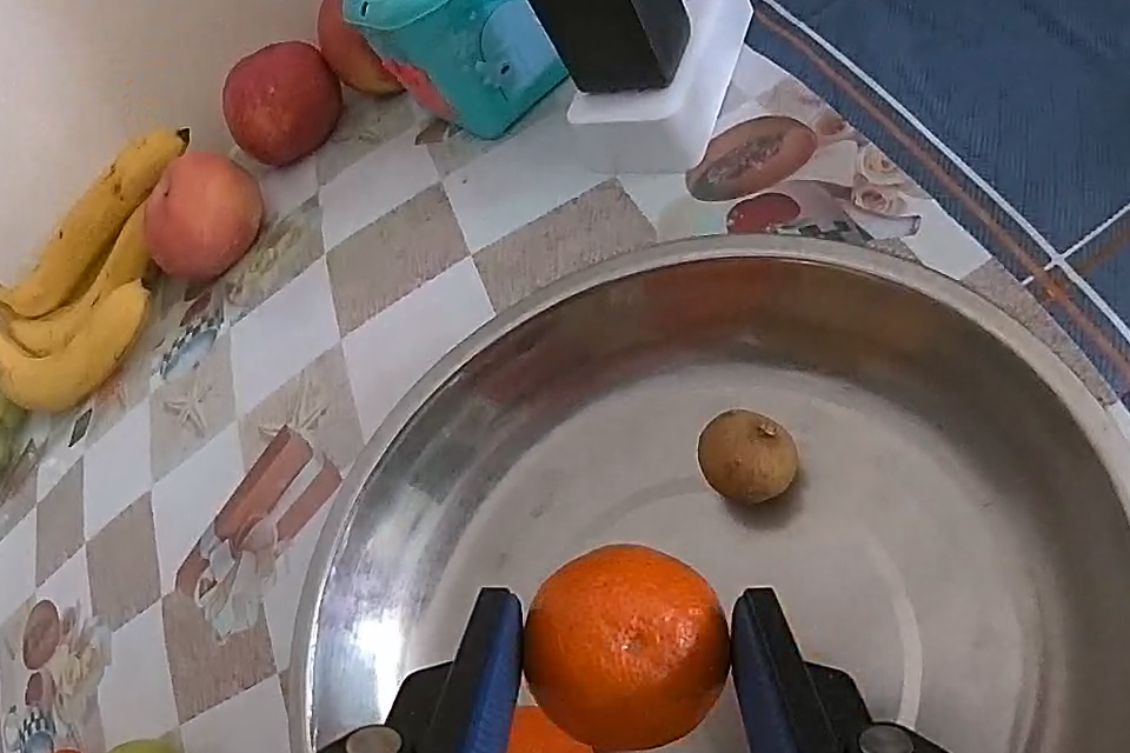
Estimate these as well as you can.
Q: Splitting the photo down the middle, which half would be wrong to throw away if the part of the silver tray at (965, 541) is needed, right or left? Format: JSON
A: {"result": "right"}
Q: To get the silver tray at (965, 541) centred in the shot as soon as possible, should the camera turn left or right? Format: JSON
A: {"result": "right"}
